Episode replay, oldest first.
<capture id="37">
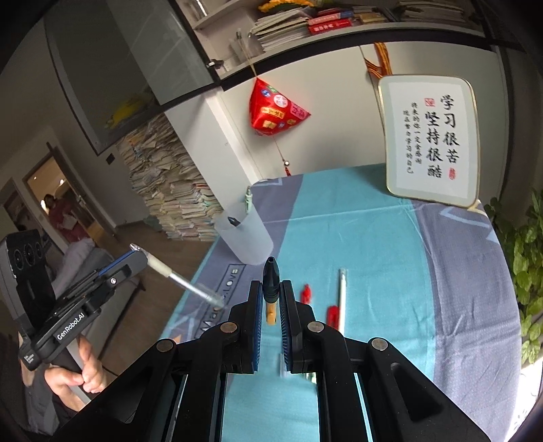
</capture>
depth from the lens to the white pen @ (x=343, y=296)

about 10.2 inches

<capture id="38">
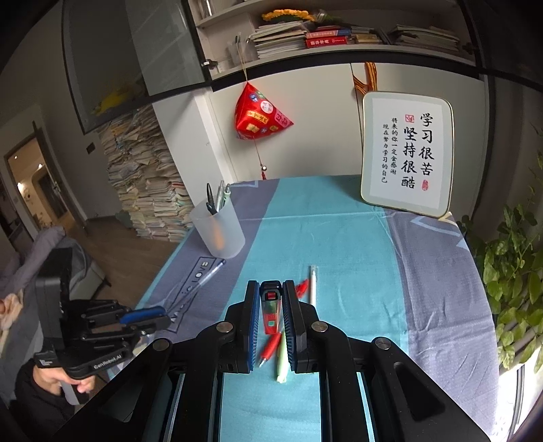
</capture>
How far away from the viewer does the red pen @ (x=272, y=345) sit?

about 8.7 inches

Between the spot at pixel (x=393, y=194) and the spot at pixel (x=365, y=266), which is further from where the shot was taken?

the spot at pixel (x=393, y=194)

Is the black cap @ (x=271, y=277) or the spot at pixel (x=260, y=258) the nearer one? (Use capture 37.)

the black cap @ (x=271, y=277)

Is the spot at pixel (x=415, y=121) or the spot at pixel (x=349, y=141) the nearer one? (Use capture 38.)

the spot at pixel (x=415, y=121)

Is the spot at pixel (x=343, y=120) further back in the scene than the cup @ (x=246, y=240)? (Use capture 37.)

yes

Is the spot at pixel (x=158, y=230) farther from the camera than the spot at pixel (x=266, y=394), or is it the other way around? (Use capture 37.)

the spot at pixel (x=158, y=230)

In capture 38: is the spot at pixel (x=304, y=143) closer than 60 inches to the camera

yes

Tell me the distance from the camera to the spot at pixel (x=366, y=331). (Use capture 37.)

about 8.5 inches

